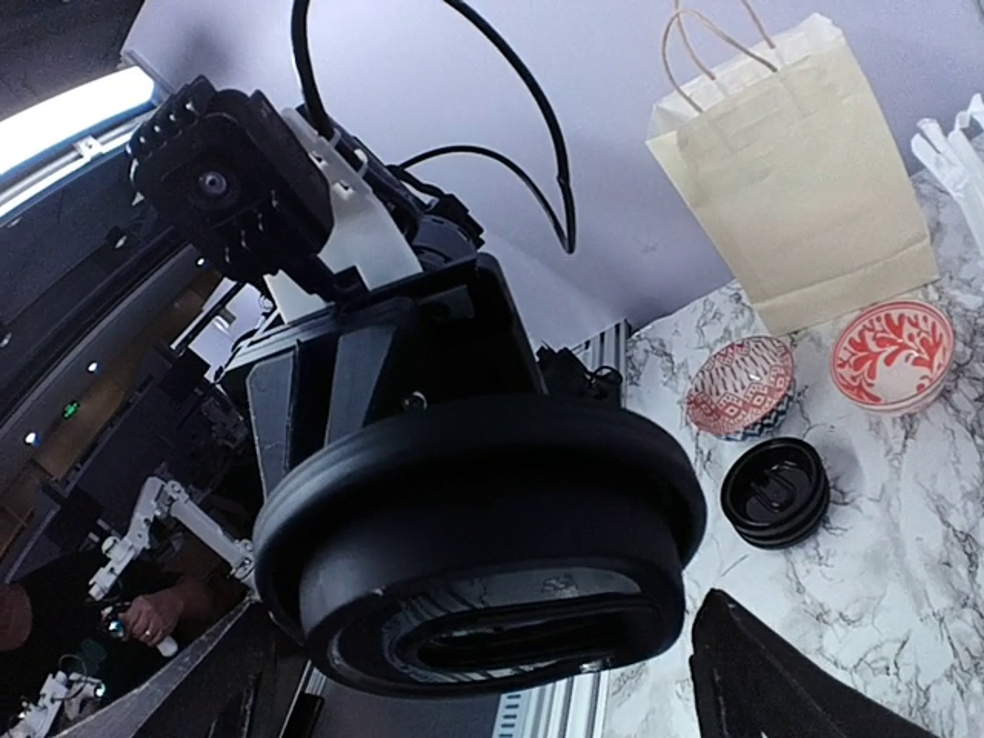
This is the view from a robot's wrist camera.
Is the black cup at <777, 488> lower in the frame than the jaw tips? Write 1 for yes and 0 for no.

0

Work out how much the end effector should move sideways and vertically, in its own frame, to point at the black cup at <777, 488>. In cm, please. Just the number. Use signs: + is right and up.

(24.4, -16.9)

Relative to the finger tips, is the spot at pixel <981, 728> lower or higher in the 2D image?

lower

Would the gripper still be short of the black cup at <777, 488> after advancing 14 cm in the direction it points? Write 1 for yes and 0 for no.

1

